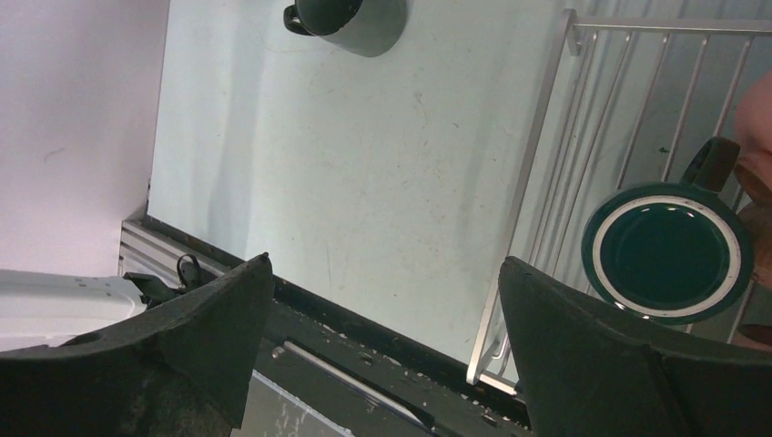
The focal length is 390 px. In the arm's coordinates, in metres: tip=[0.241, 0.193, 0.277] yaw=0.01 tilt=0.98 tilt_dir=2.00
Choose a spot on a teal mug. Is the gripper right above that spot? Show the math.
Teal mug: pixel (665, 240)
Spot straight below the gripper: (530, 230)
Offset right in the picture ~ 0.099 m
Offset up in the picture ~ 0.003 m
Picture right, in the arm's axes = (cos(yaw), sin(yaw)) = (cos(0.01), sin(0.01)) = (1.000, 0.010)
Picture up, in the arm's axes = (-sin(yaw), cos(yaw)) = (-0.010, 1.000)
Move = offset right * picture right + offset up * picture up = 0.099 * (1.000, 0.010) + 0.003 * (-0.010, 1.000) = (0.099, 0.004) m
New position = tip + move = (0.241, 0.193) + (0.099, 0.004) = (0.340, 0.197) m
Distance to move = sqrt(0.099**2 + 0.004**2) = 0.099 m
Lined up (within 0.02 m)? 0.099 >= 0.02, so no
